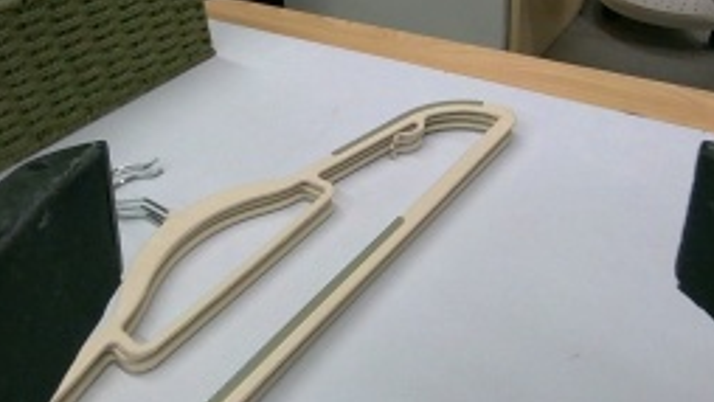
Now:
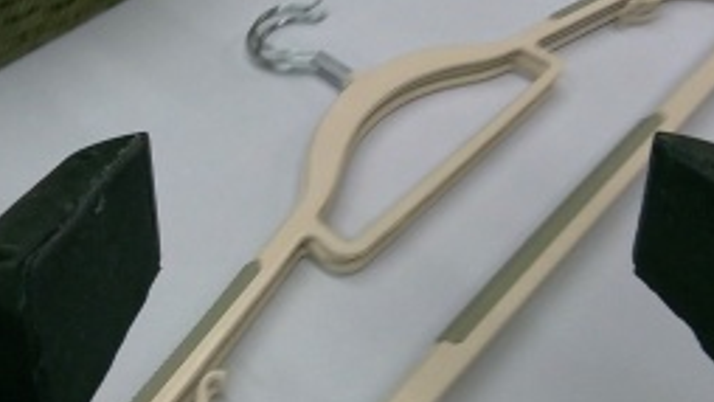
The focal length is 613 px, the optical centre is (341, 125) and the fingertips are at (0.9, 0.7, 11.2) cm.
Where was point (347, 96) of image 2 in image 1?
[162, 231]
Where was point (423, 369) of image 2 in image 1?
out of view
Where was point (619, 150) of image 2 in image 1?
[367, 249]
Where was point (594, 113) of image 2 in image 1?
[363, 224]
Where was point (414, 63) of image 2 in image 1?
[220, 199]
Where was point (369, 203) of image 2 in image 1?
[169, 313]
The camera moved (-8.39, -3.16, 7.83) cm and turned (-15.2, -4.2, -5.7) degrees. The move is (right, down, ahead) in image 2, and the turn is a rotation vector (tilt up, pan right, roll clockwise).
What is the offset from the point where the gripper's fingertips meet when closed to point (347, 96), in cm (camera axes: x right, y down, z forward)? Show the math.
In image 1: (162, 231)
Lens distortion: small
Corrected for the turn = (162, 231) rotated by (15.2, 4.2, 5.7) degrees = (210, 51)
Parallax in x = 210 - 347 = -137 px
Pixels from centre = 210 - 341 = -131 px
Depth = (focal length * move right - pixels from centre * move ahead) / parallax = (613 * (-8.39) - (-131) * 7.83) / (-137) = (-5143.07 - (-1025.73)) / (-137) = -4117.34 / (-137) = 30.1 cm
Right of the camera = (x - centre x) * depth / focal length = (347 - 341) * 30.1 / 613 = 0.3 cm
Down from the camera = (y - centre y) * depth / focal length = (96 - 125) * 30.1 / 613 = -1.4 cm
Offset = (right, down, depth) - fingertips = (0.3, -1.4, 30.1) - (0.9, 0.7, 11.2) = (-0.6, -2.1, 18.9) cm
Would the fingertips close on that exact spot? no
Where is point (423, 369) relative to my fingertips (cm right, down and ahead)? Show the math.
In image 1: out of view, so can't triangulate
Depth by eye: about 21.6 cm
Right of the camera = (x - centre x) * depth / focal length = (423 - 341) * 21.6 / 613 = 2.9 cm
Down from the camera = (y - centre y) * depth / focal length = (369 - 125) * 21.6 / 613 = 8.6 cm
Offset = (right, down, depth) - fingertips = (2.9, 8.6, 21.6) - (0.9, 0.7, 11.2) = (2.0, 7.9, 10.4) cm
Would the fingertips close on that exact spot? no
